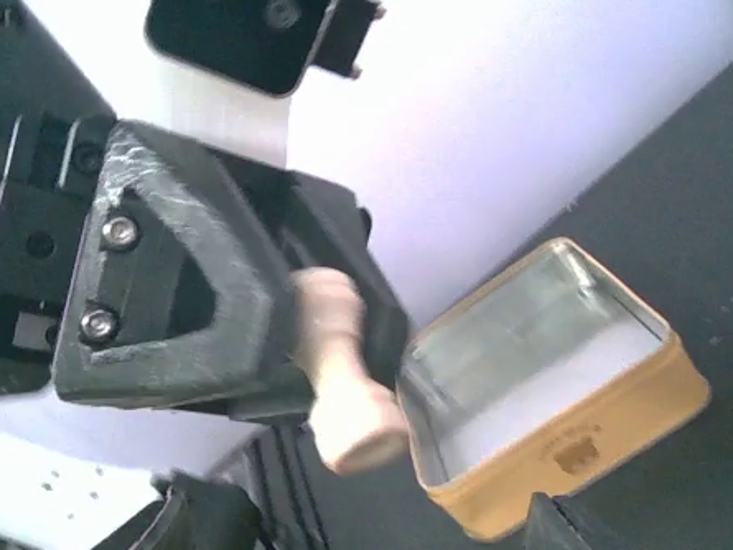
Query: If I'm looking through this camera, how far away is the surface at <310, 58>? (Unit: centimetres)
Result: About 17.0 cm.
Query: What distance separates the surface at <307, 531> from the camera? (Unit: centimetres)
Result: 54.9 cm from the camera.
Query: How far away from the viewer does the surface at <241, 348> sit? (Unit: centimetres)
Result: Estimated at 10.3 cm.
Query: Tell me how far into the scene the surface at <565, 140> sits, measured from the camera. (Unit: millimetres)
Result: It's about 757 mm away.
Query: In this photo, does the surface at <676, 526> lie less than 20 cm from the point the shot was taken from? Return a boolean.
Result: False
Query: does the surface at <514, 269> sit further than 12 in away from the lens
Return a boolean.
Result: True
